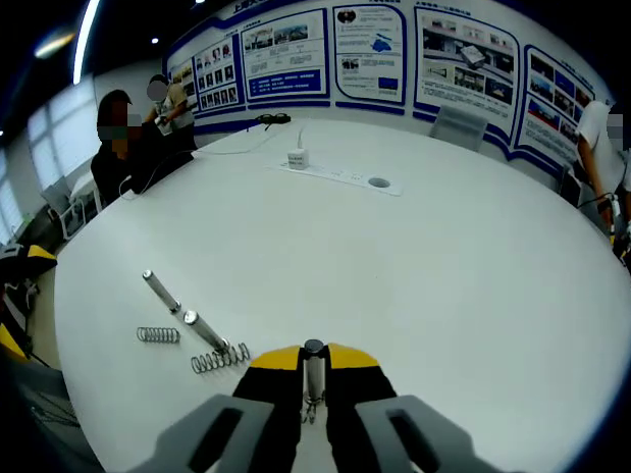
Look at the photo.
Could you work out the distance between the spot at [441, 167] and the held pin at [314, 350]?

54.1cm

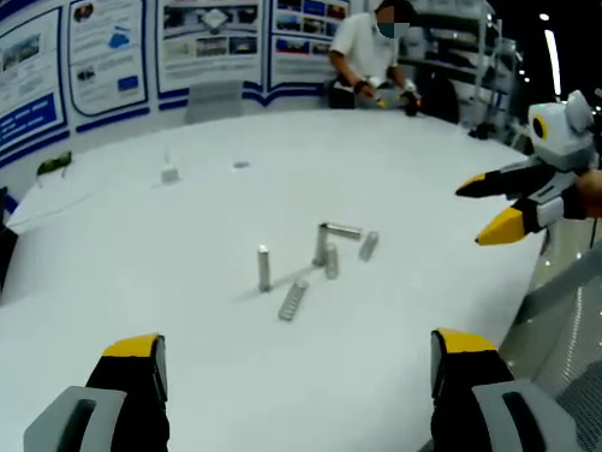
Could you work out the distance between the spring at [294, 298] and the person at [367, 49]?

161.7cm

